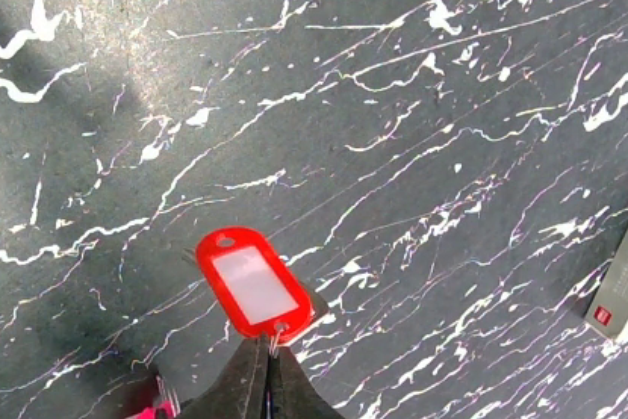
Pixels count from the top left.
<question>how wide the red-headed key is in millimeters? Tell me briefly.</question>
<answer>About 22 millimetres.</answer>
